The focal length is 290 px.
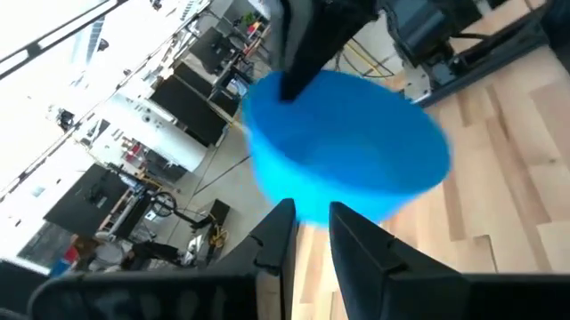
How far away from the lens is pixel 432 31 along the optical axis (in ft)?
1.472

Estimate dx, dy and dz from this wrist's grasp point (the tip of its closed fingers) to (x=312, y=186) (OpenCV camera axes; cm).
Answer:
(0.2, -0.8, 3.1)

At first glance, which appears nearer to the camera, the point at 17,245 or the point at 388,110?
the point at 388,110

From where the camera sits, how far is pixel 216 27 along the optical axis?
4.344 metres

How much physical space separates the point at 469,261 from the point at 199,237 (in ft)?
11.168

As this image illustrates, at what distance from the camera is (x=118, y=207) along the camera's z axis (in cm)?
300.1

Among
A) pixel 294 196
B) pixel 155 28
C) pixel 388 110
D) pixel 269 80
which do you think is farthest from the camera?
pixel 155 28

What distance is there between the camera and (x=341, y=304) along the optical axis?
1.404 feet

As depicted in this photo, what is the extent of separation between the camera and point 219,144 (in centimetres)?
601.2

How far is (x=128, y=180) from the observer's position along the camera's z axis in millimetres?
3025

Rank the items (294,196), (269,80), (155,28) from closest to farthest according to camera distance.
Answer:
(294,196), (269,80), (155,28)

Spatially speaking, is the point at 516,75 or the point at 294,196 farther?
the point at 516,75

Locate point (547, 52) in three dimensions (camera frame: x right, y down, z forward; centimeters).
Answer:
(37.4, -16.0, 41.1)

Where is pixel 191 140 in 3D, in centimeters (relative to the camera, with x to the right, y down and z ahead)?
(-187.6, -42.9, 566.1)

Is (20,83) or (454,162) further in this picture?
(20,83)

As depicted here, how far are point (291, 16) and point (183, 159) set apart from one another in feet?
19.043

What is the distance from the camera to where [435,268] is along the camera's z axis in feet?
0.199

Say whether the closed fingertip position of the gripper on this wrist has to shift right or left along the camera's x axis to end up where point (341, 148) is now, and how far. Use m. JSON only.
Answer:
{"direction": "right", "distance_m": 0.030}

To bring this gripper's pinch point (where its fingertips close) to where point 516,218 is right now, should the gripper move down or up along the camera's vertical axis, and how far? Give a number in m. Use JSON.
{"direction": "down", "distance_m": 0.043}

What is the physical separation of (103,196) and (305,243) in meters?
3.041

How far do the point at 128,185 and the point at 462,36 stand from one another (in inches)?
129.24

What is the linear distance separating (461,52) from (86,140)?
5655mm

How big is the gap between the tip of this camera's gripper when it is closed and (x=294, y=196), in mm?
43

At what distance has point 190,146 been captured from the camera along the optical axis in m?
5.646

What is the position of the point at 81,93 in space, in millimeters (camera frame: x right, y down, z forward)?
(-3339, -1120, 4626)

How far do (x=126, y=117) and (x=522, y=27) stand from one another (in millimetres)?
5684

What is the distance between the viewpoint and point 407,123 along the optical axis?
20.6 centimetres
